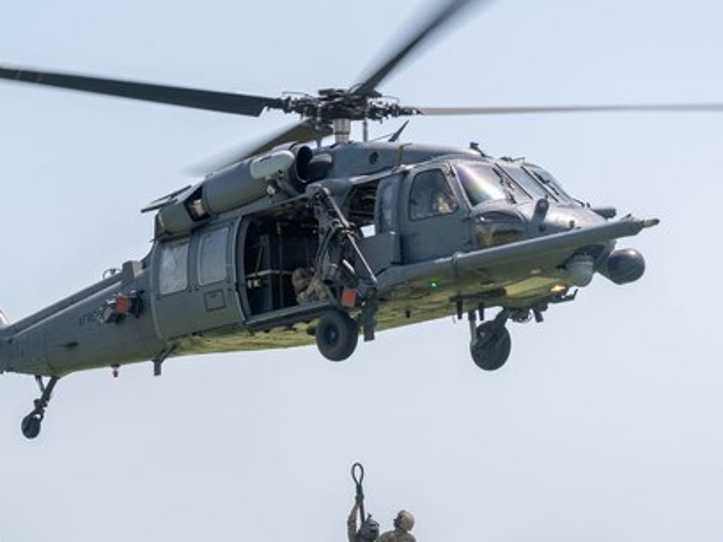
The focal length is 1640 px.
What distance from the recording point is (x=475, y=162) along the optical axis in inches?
882

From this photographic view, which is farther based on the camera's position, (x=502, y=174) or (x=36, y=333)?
(x=36, y=333)

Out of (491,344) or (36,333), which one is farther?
(36,333)

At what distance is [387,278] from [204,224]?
12.0 feet

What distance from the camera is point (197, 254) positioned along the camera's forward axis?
24646mm

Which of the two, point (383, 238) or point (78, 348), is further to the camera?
point (78, 348)

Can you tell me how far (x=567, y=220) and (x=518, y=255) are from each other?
0.91 m

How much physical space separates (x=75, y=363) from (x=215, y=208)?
188 inches

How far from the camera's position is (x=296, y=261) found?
24.6 meters

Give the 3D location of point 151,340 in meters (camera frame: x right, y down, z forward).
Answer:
(-3.31, 1.10, 25.89)

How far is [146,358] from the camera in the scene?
86.2 feet

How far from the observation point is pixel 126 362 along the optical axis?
87.3 feet

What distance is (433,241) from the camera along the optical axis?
22.1 m

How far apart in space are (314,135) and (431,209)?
3.04 m

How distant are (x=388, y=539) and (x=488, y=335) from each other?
409 centimetres

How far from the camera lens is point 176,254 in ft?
82.4

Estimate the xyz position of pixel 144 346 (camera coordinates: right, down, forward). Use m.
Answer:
(-3.45, 1.20, 26.04)

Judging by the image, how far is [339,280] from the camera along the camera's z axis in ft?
74.7

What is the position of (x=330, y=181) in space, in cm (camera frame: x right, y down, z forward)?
(-44, -126, 2320)

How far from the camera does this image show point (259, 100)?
75.6ft

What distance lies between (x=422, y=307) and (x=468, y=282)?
1.61m
